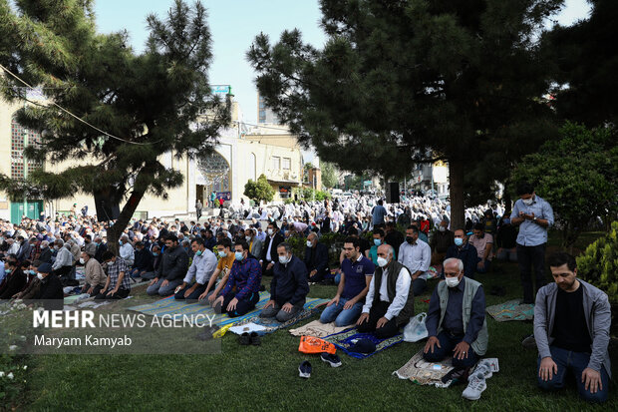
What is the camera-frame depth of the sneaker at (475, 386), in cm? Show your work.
Edges: (482, 373), (469, 400)
Physical size parallel to the image plane ≈ 26.2 cm
Apparent size = √((482 − 469)² + (400 − 373)²) = 30 px
Focal length ≈ 440 px
Distance = focal length × physical size / apparent size = 440 × 26.2 / 30 = 384.3 cm
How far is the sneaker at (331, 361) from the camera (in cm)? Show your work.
Edges: (320, 358), (341, 362)
Physical size parallel to the image plane ≈ 23.1 cm
Apparent size = √((341 − 320)² + (362 − 358)²) = 21 px
Distance = focal length × physical size / apparent size = 440 × 23.1 / 21 = 484.0 cm
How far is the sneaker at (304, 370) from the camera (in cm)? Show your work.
Edges: (305, 360), (305, 378)
Physical size parallel to the image plane ≈ 18.8 cm
Apparent size = 378 − 360 = 18 px
Distance = focal length × physical size / apparent size = 440 × 18.8 / 18 = 459.6 cm
